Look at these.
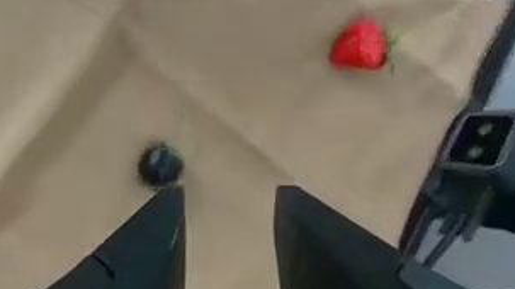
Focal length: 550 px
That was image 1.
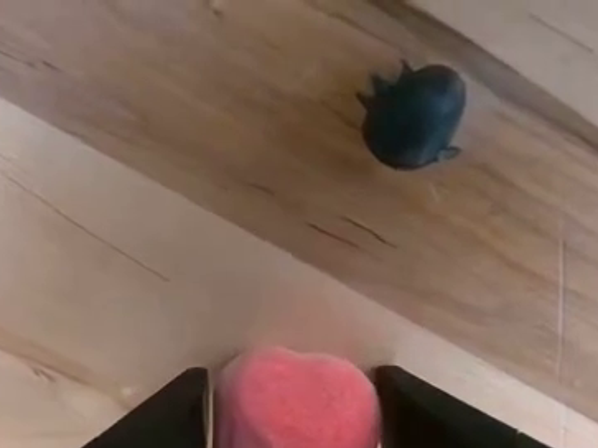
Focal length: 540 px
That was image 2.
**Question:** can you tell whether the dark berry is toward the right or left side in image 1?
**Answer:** Left

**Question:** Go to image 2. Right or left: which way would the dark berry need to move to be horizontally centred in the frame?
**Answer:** Left

